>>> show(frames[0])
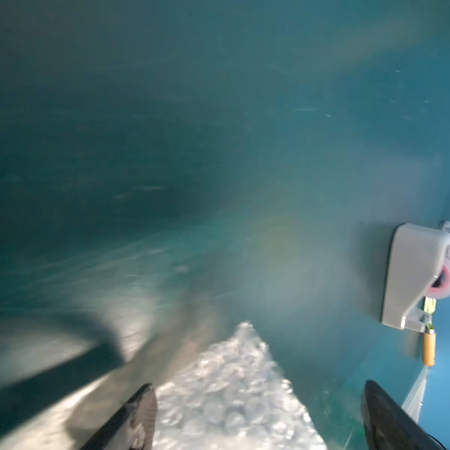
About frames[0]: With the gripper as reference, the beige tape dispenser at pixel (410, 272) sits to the right.
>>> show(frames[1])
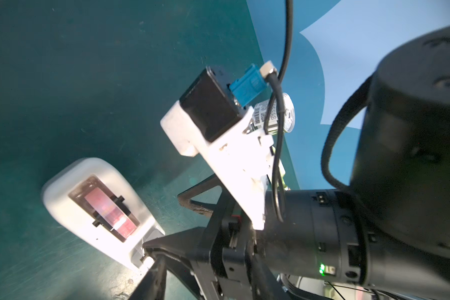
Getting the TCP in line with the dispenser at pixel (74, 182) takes 10 centimetres to the left and 1 centimetre up.
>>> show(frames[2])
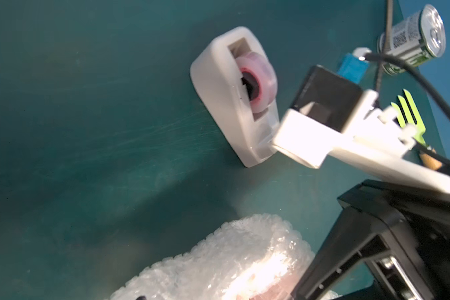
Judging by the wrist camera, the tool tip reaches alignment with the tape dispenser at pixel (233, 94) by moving up.
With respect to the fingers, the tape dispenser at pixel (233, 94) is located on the right.
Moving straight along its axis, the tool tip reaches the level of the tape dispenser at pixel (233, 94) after 13 centimetres.
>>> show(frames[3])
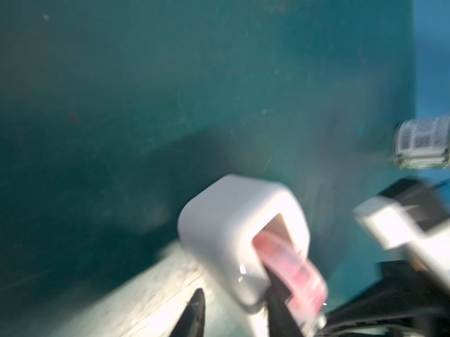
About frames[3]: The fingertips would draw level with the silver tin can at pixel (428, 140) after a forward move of 20 centimetres.
